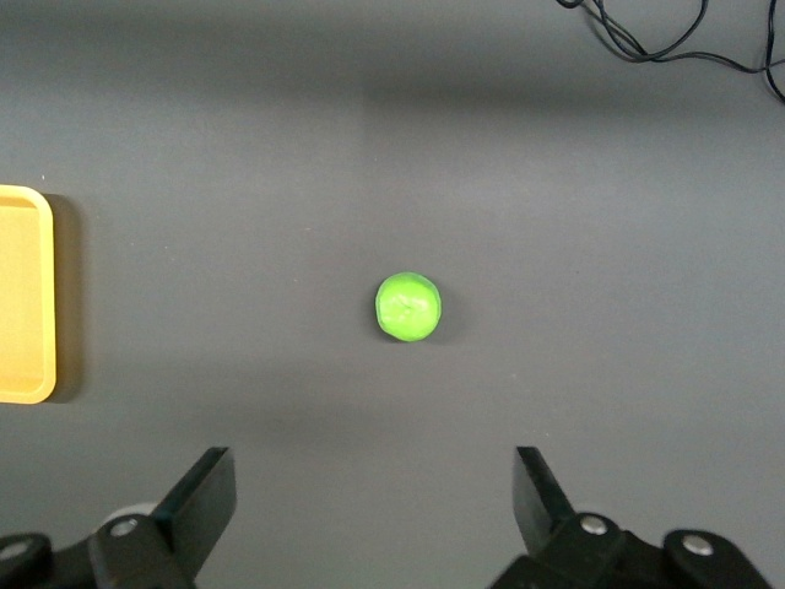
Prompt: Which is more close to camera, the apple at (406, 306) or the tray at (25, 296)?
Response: The apple.

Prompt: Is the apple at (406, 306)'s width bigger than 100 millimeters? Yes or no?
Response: No.

